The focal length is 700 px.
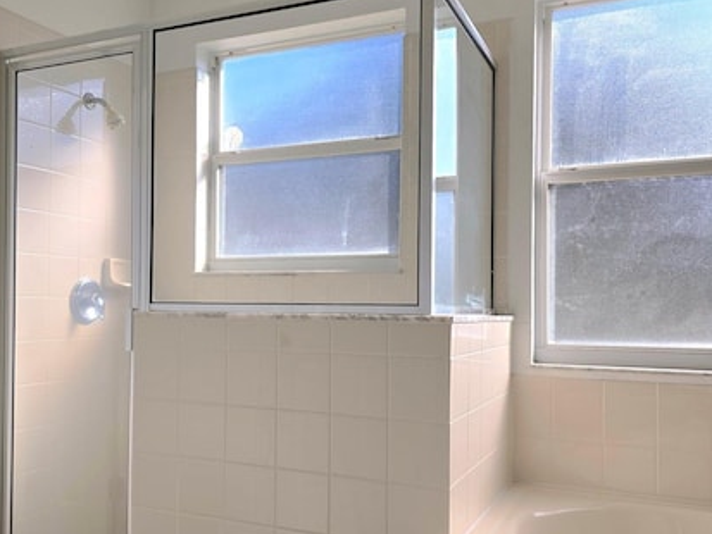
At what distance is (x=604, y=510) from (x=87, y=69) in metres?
2.04

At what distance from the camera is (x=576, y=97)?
2427mm

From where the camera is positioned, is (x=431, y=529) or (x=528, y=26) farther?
(x=528, y=26)

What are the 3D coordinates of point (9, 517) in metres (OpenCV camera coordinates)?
(-1.13, 0.82, 2.17)

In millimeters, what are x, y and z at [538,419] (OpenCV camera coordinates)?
(577, 488, 2307)

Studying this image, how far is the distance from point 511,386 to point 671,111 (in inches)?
39.1

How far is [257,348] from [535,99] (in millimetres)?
1285

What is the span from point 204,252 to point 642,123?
144 cm

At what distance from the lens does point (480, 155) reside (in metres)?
2.20

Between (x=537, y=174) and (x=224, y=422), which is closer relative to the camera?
(x=224, y=422)

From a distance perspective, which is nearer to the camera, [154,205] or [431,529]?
[431,529]

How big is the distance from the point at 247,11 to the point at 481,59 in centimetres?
75

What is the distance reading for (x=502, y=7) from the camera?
240 cm

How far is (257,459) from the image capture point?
1.76m

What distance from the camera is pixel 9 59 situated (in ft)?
7.28

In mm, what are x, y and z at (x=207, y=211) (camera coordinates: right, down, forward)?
(-430, -162, 2013)

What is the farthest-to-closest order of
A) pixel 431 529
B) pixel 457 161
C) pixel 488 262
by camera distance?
pixel 488 262 > pixel 457 161 > pixel 431 529

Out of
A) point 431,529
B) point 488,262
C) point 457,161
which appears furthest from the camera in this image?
point 488,262

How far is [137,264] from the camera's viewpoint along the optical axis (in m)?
2.04

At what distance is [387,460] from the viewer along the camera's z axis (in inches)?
65.1

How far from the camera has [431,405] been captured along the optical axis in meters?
1.62

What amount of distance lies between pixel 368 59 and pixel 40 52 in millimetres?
1086

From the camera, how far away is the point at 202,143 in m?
2.04
